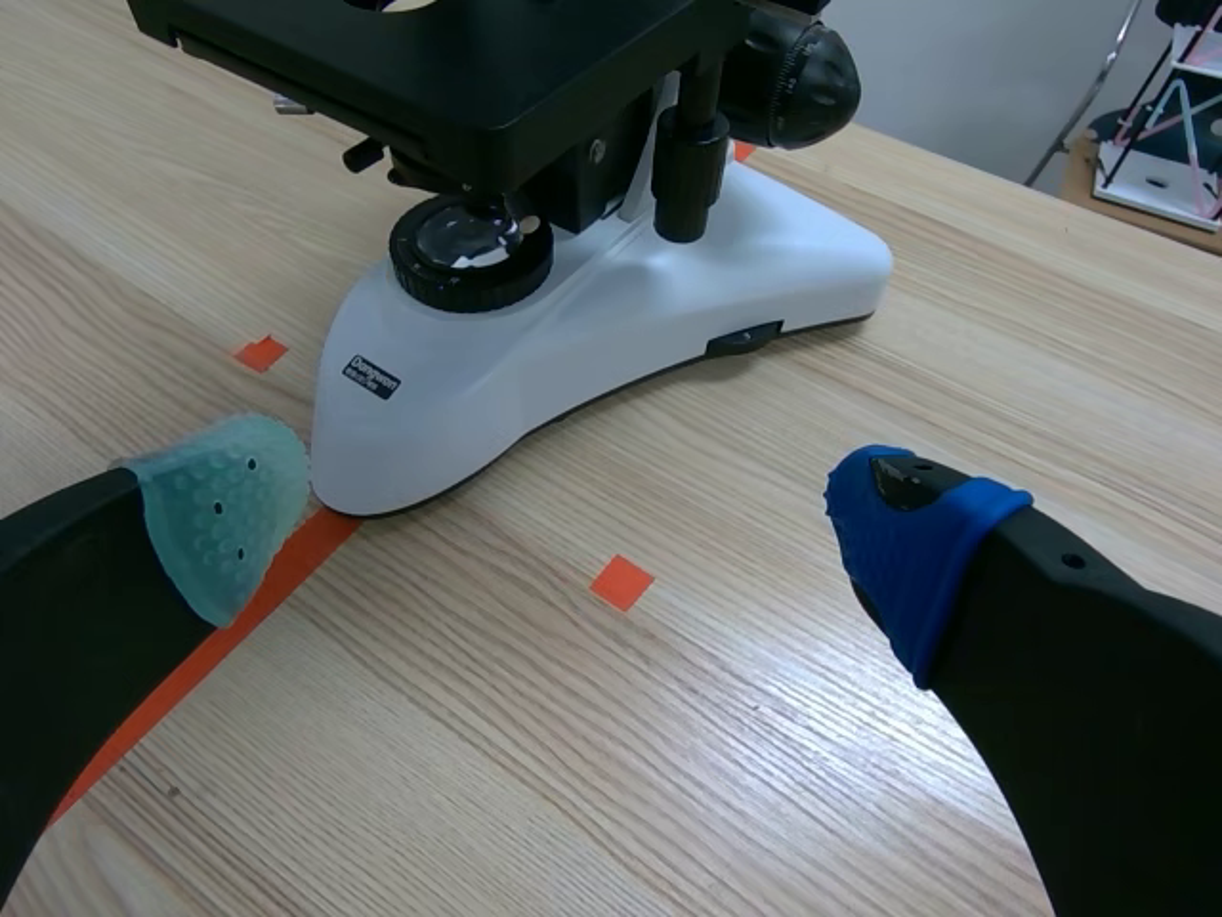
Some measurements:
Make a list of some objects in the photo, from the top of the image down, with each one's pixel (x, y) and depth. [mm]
1. orange tape strip: [258, 356]; 366 mm
2. orange tape strip: [323, 532]; 311 mm
3. orange tape square: [621, 583]; 306 mm

